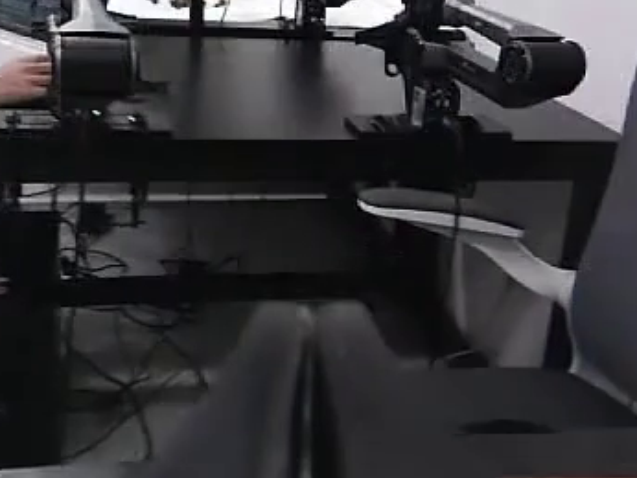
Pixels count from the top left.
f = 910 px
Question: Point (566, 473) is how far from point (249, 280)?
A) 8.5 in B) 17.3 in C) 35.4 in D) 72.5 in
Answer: D

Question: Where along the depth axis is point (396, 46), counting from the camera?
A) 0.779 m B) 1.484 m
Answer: B

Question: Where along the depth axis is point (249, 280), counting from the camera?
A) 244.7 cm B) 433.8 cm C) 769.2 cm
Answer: A

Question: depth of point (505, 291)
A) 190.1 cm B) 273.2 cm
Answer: A

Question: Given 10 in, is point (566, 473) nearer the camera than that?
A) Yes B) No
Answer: B

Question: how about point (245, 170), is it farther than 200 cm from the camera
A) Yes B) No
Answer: B

